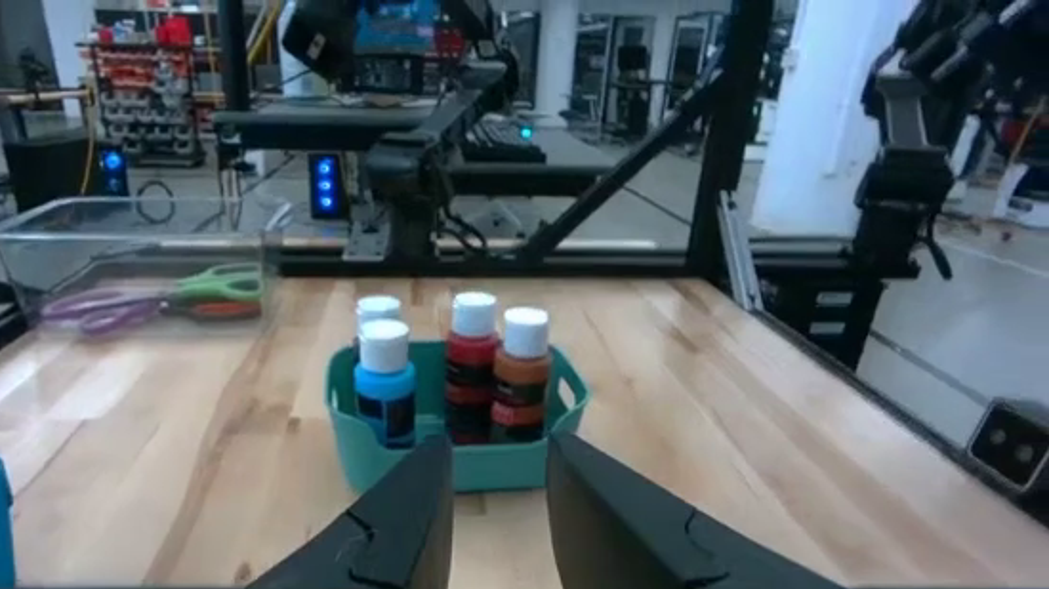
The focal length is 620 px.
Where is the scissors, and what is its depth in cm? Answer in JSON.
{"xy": [218, 294], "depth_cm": 56.4}
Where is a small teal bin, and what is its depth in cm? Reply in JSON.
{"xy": [493, 467], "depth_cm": 35.7}
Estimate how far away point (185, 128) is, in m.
4.486
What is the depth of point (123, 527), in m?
0.337
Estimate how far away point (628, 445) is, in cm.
42.2
